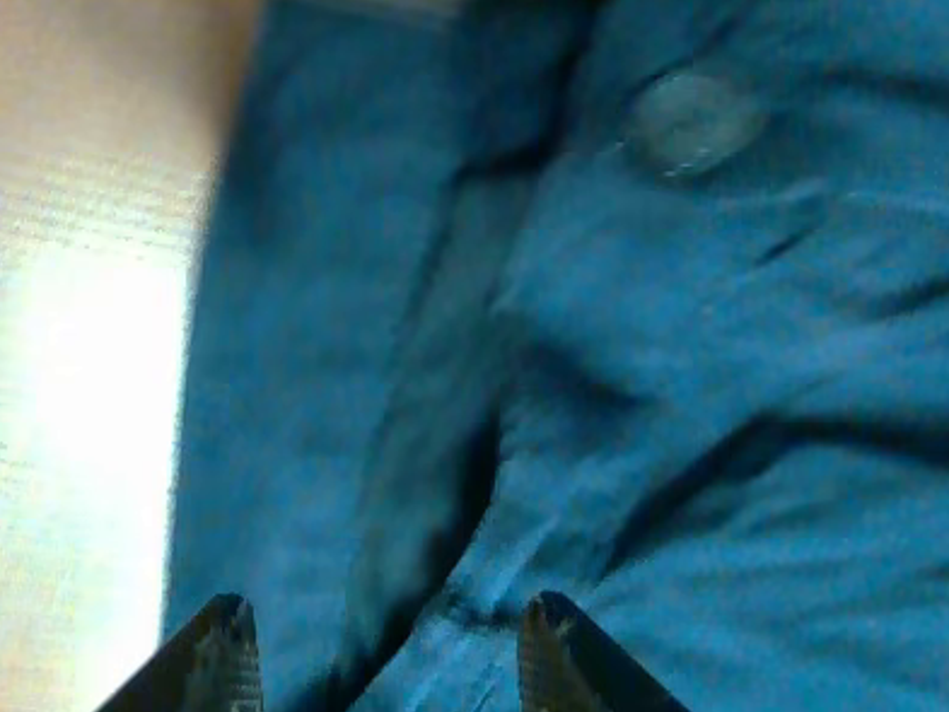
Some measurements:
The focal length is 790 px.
(1) Lateral offset direction of the blue cloth near (771, 404) relative to the TCP: left or right? Tell me briefly.
Solution: From what I can see, right.
(2) Is the gripper going to be short of the blue cloth near (771, 404) even after moving 10cm in the direction it points? True or false?
Solution: False
